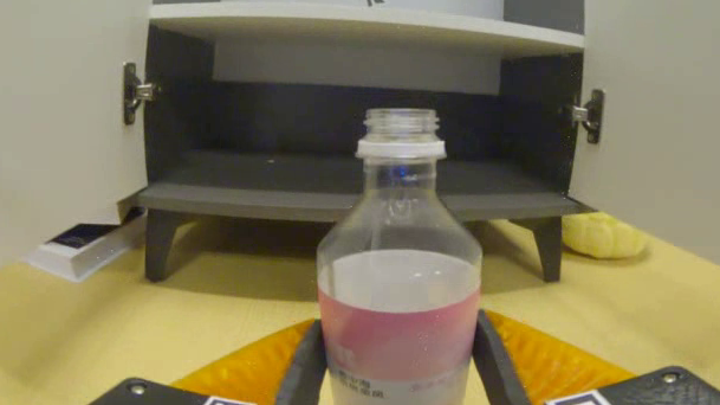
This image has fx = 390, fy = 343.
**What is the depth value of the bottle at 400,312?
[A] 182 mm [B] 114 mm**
[B]

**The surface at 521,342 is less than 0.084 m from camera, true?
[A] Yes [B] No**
[B]

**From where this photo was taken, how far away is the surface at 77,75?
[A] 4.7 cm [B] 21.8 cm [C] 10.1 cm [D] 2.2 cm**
[B]

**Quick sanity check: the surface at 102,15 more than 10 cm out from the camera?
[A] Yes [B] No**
[A]

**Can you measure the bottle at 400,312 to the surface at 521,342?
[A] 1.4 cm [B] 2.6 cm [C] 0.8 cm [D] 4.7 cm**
[D]

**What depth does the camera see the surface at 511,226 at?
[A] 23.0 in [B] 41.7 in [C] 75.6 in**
[A]

